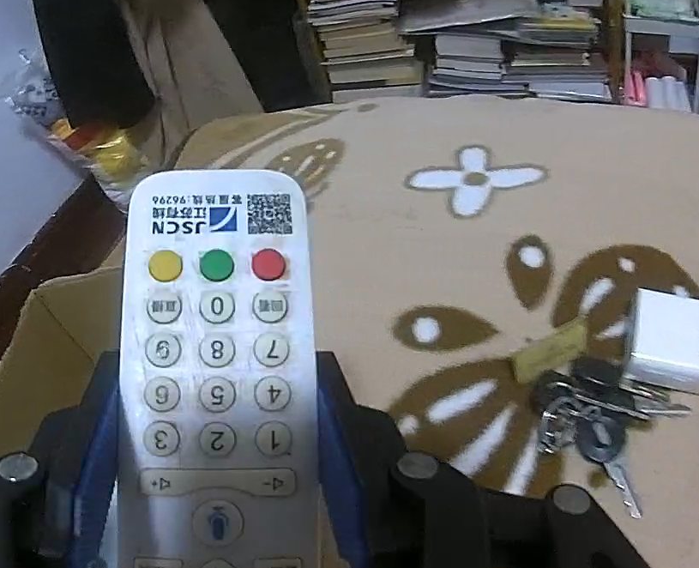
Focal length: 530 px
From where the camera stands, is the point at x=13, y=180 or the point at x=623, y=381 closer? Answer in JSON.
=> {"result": "point at x=623, y=381"}
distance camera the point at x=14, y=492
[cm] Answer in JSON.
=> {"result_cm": 6.4}
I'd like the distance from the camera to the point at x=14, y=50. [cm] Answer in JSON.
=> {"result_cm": 90.9}
